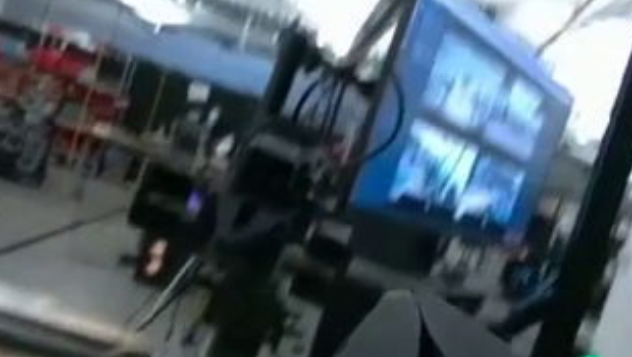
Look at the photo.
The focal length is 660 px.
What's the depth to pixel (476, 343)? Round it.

Close to 8 cm.

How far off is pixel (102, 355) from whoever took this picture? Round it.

About 71 cm from the camera.

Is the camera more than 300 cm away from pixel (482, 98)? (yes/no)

No

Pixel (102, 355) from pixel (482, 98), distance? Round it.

Around 83 cm, point to point.

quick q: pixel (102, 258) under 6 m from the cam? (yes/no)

Yes

